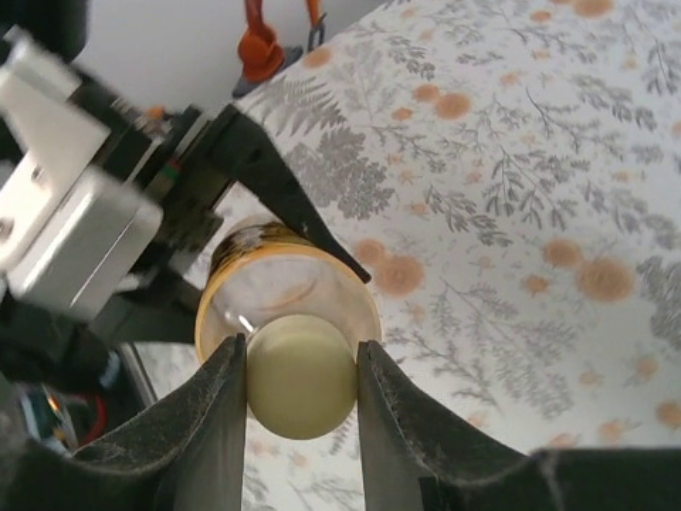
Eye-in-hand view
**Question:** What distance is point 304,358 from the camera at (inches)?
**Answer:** 4.8 in

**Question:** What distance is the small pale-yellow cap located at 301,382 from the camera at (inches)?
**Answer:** 4.2 in

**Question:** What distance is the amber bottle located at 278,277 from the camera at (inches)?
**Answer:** 6.7 in

